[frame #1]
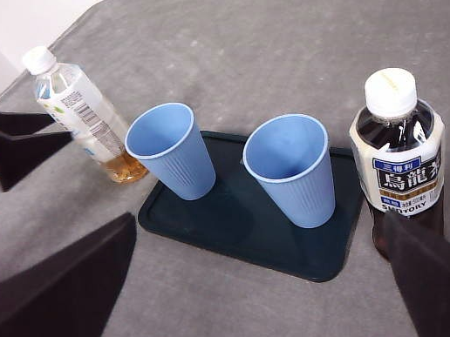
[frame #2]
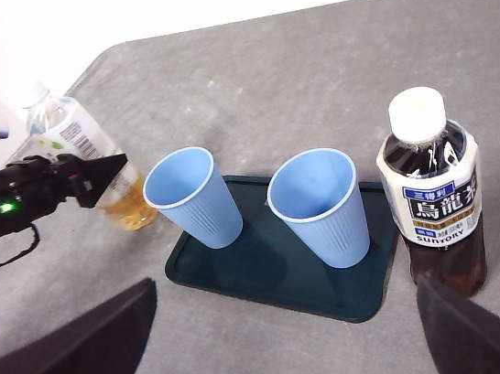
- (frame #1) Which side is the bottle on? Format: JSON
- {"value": "left"}
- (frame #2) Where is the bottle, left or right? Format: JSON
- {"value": "right"}
